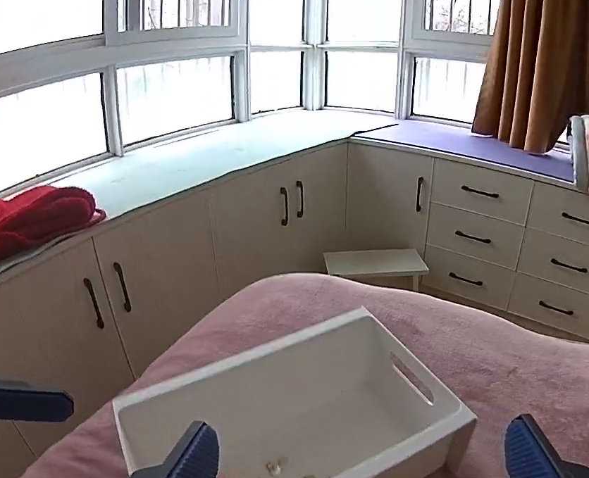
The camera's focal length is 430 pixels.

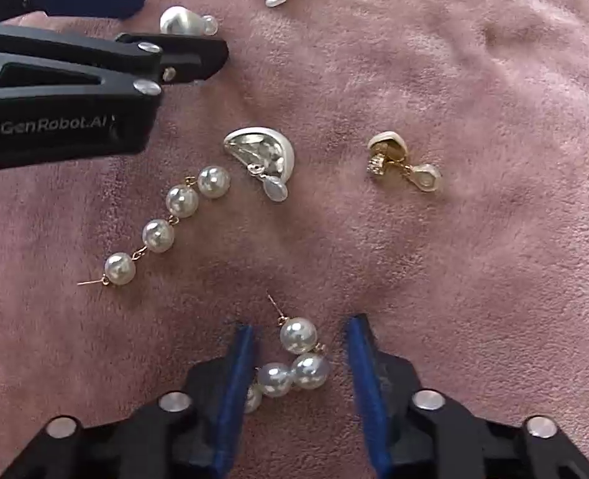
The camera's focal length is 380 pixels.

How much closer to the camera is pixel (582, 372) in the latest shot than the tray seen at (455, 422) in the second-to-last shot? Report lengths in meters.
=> 0.23
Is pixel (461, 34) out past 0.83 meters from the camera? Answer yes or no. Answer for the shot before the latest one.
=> Yes.
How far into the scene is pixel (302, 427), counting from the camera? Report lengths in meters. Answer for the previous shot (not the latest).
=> 0.45
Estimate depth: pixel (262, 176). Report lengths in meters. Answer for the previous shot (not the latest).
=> 1.31
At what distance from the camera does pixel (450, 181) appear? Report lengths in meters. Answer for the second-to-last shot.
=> 1.43
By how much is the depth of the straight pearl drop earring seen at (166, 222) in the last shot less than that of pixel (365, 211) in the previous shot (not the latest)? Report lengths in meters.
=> 1.56
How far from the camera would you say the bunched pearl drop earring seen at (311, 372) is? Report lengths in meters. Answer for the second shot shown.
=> 0.11
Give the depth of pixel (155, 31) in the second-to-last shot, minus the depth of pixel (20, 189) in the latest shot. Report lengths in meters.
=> 1.36
